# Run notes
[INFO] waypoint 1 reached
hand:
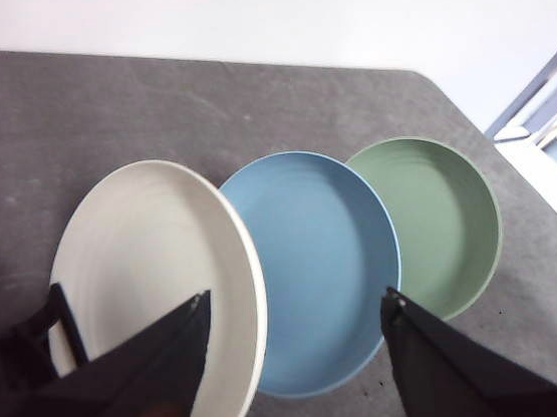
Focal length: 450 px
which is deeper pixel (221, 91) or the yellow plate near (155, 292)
pixel (221, 91)
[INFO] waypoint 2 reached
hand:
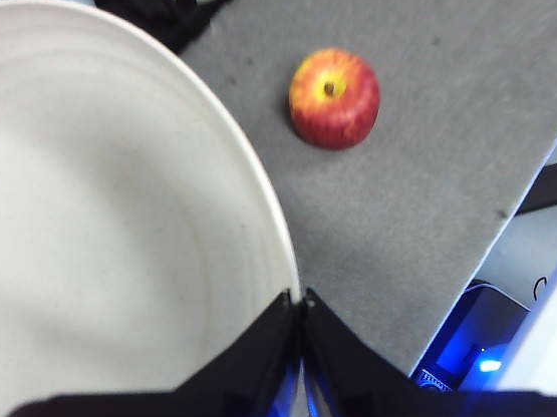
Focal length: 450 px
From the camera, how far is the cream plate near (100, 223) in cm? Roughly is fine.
19
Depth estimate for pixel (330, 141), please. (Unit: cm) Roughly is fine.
37
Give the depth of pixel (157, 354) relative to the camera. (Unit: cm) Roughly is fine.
18
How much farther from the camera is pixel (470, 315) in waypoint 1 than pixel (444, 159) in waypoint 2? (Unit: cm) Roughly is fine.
22
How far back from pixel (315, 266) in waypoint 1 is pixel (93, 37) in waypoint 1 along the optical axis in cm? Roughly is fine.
22
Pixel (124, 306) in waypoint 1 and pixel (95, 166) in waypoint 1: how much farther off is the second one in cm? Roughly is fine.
16
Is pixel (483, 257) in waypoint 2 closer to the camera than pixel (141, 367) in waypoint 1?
no
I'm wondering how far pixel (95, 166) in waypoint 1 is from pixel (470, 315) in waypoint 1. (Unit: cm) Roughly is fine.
50
